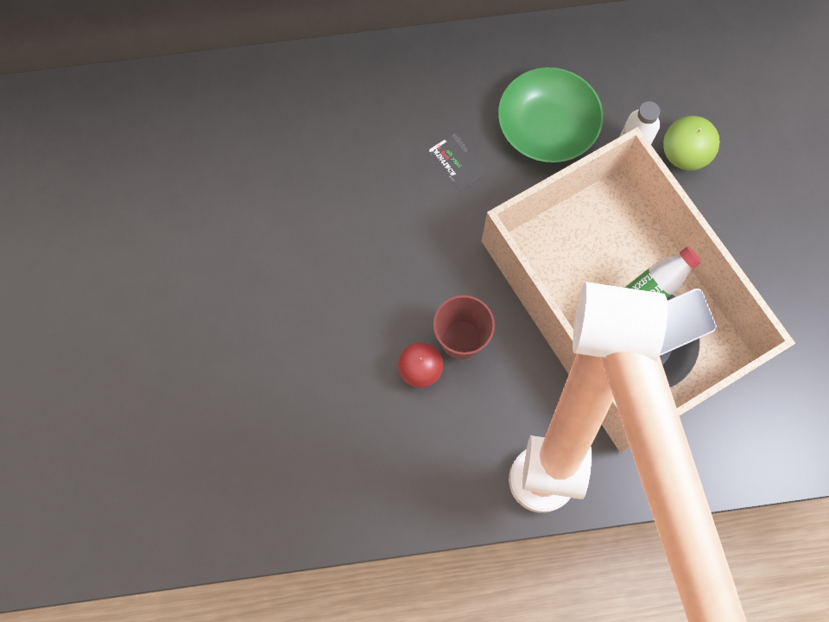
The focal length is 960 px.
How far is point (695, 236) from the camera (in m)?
1.400
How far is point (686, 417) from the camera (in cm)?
141.1
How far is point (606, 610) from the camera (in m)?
2.133
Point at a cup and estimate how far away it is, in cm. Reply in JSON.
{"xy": [464, 326], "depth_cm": 144.5}
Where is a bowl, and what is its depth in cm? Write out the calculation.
Pixel: (550, 115)
Edge pixels: (498, 114), (602, 114)
Size in the image = 602 − 498 = 104 px
Real size ≈ 16.3 cm
Depth = focal length × real size ÷ size in the image = 960 × 16.3 ÷ 104 = 150.5 cm
